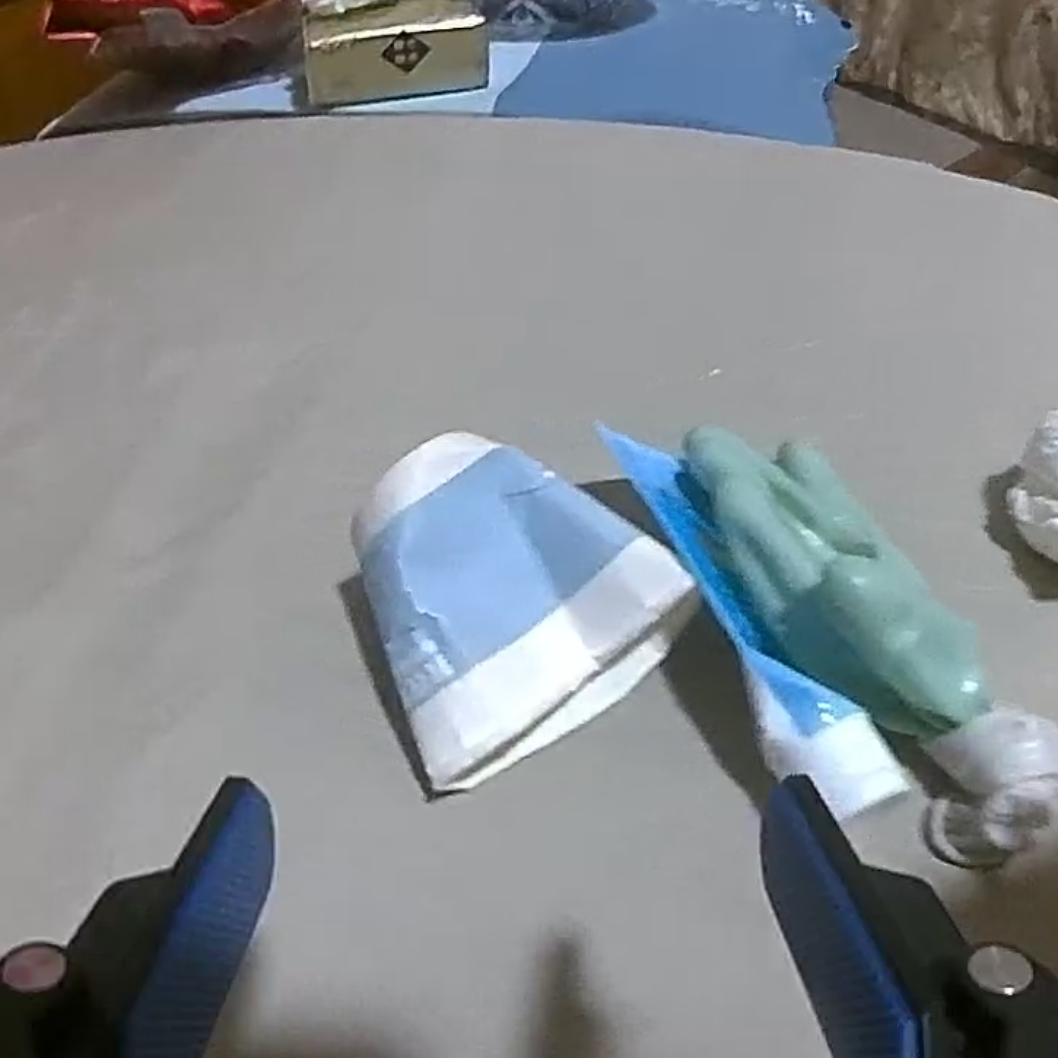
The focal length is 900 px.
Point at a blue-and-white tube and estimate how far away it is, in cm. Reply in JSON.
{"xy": [744, 638], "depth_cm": 21.1}
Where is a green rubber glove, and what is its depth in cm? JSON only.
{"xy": [832, 578], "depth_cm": 20.0}
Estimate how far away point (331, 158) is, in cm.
46.0
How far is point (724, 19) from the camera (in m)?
0.668
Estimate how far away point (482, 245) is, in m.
0.387
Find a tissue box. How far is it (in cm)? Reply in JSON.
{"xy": [393, 44], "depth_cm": 48.5}
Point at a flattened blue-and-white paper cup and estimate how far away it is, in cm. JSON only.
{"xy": [512, 610], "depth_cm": 22.7}
